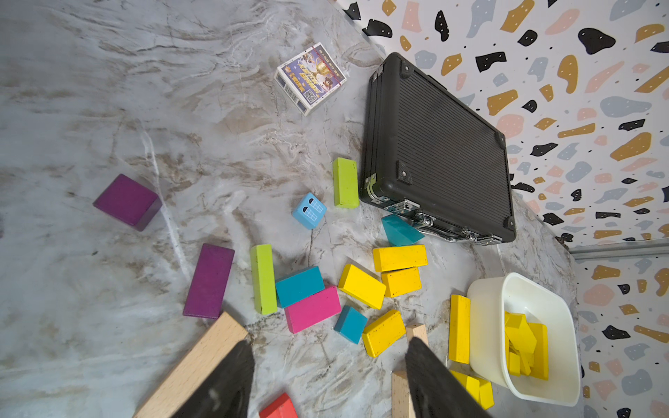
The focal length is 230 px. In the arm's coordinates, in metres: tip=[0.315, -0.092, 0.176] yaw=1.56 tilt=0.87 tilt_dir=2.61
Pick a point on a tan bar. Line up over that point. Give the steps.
Tan bar: at (195, 361)
Spot straight below the gripper: (246, 310)
Gap right in the picture ≈ -0.041 m
Gap up in the picture ≈ -0.034 m
Picture right, in the arm's axes = (cos(yaw), sin(yaw)) = (cos(1.56), sin(1.56)) = (0.011, 1.000)
Picture up, in the arm's axes = (-sin(yaw), cos(yaw)) = (-1.000, 0.011)
Move = gap right × picture right + gap up × picture up = -0.041 × (0.011, 1.000) + (-0.034) × (-1.000, 0.011) = (0.034, -0.041) m
Goal = tip + move = (0.315, -0.092) + (0.034, -0.041) = (0.349, -0.133) m
Length of the move = √(0.034² + (-0.041)²) = 0.053 m
Lined up before moving (within 0.02 m)? 0.053 ≥ 0.02, so no
